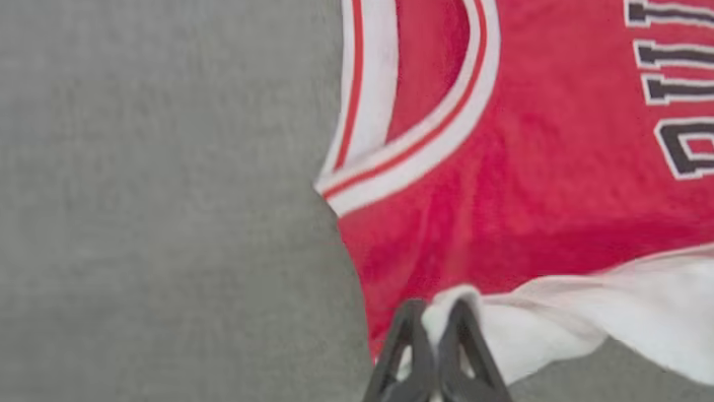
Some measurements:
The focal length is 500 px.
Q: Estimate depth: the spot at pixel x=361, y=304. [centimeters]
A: 18.9 cm
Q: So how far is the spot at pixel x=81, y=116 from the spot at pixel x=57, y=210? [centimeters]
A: 3.7 cm
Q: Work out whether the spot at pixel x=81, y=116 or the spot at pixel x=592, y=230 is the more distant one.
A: the spot at pixel x=81, y=116
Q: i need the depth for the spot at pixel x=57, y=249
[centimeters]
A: 19.8 cm
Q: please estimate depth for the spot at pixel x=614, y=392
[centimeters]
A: 18.1 cm
